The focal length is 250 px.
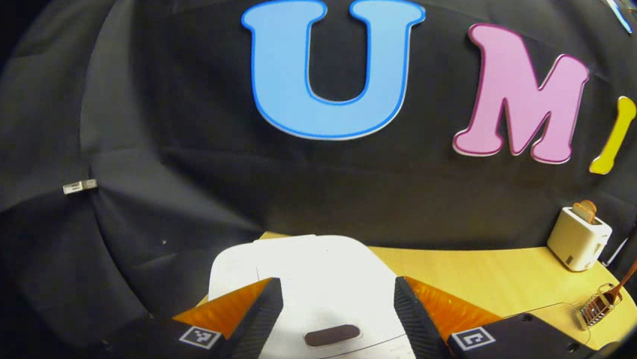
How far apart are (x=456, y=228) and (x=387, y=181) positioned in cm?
25.0

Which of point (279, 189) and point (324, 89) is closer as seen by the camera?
point (324, 89)

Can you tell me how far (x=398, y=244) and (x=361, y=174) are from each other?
0.26 meters

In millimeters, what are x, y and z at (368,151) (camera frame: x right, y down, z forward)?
(97, -62, 459)

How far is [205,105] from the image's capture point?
1.540 ft

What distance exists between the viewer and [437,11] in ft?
0.95

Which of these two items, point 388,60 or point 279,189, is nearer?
point 388,60

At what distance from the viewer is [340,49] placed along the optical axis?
36.6 cm

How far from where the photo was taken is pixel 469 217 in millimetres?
505

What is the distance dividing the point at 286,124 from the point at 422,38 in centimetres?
31.6

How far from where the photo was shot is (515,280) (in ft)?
1.38

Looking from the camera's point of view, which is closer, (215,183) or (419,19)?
(419,19)

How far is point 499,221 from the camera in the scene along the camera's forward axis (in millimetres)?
495

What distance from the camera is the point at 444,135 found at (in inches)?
16.05

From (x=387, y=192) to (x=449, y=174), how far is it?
141 millimetres

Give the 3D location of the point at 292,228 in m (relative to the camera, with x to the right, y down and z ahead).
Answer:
(-0.070, 0.148, 0.628)

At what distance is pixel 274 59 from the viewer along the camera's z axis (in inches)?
15.47
